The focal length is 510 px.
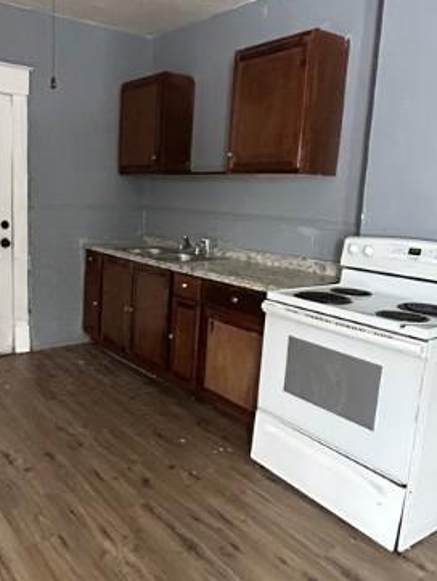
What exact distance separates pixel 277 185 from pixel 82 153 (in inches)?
63.7

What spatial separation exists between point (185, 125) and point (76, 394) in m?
2.19

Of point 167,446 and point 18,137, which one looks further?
point 18,137

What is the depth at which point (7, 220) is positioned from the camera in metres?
3.64

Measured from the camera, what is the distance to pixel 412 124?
8.68 feet

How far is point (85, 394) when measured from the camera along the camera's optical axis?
325 cm

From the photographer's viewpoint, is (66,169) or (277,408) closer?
(277,408)

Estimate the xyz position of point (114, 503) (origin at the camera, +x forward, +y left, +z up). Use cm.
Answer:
(221, 47, -93)

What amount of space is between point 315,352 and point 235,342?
2.22 ft

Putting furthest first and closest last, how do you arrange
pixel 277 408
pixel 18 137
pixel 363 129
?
pixel 18 137 → pixel 363 129 → pixel 277 408

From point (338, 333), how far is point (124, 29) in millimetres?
3175

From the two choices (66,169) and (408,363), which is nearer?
(408,363)

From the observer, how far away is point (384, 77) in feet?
8.97

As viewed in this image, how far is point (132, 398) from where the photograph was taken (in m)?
3.28

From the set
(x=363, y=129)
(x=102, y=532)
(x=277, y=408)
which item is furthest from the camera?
(x=363, y=129)

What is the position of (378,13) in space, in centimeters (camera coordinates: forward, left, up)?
(289, -83, 150)

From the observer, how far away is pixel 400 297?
266 cm

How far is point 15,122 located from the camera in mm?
3554

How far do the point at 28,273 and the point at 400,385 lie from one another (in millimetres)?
2831

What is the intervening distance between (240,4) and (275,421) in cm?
278

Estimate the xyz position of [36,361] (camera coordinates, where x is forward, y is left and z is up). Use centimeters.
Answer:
(373, 141, -55)

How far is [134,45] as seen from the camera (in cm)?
415

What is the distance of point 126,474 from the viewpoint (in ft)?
7.99
